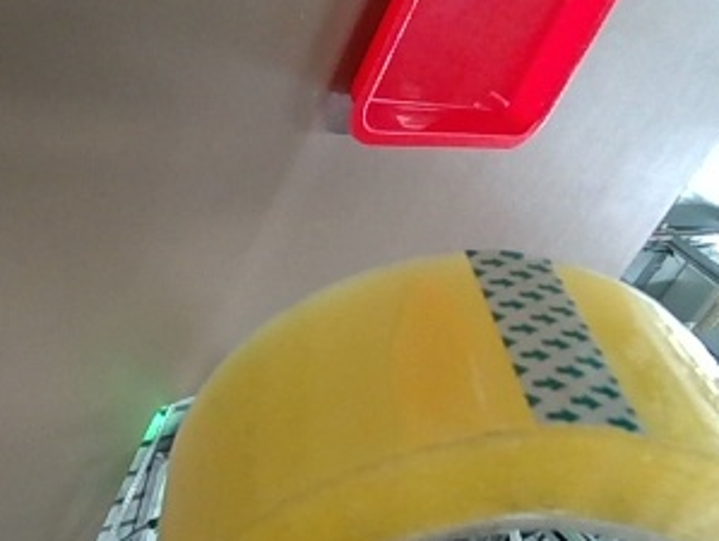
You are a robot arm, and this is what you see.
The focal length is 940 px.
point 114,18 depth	22 inches
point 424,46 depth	31 inches
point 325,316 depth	6 inches
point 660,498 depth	5 inches
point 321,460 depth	5 inches
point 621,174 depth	48 inches
